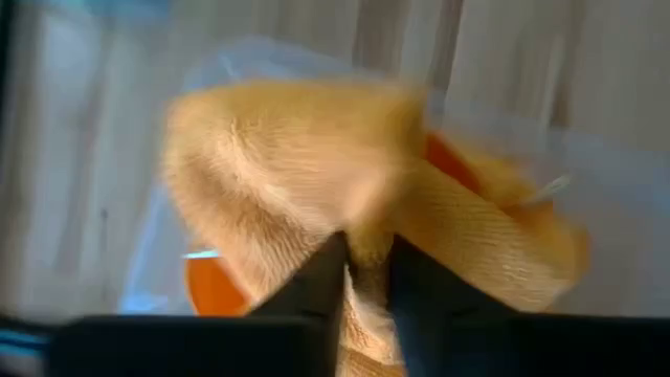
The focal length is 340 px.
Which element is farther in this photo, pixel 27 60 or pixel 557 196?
pixel 27 60

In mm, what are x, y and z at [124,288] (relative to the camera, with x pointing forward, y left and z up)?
(326, 207, -94)

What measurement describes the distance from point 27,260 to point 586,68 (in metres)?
0.556

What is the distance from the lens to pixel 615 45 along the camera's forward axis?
293 mm

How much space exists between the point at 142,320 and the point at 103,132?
0.365 meters

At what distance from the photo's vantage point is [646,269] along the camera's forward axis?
0.292 m

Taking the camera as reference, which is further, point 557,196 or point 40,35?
point 40,35

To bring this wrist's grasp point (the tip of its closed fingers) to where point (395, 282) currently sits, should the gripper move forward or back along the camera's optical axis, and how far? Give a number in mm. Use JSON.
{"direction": "back", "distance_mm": 21}

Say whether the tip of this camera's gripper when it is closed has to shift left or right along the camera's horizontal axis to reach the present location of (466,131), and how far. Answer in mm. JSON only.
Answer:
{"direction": "right", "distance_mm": 105}

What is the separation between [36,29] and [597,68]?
528mm

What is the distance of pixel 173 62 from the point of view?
32.1cm

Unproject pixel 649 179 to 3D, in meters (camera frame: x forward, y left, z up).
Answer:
(0.292, -0.272, 0.010)

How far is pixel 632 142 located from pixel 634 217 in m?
0.065

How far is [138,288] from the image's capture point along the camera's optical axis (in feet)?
1.065

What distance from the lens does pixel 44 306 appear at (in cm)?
33.2

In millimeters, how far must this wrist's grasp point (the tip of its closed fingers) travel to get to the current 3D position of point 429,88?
237

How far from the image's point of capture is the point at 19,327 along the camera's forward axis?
1.075 feet

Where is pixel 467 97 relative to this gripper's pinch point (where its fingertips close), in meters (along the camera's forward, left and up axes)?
(0.193, -0.106, 0.103)

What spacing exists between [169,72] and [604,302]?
1.473ft

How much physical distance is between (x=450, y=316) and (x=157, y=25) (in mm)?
372

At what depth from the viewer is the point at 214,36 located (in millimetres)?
318

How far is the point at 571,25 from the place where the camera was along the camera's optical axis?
0.971ft

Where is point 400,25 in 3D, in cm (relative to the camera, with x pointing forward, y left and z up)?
(30.7, -5.7, 15.1)

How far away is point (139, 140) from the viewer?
0.324m
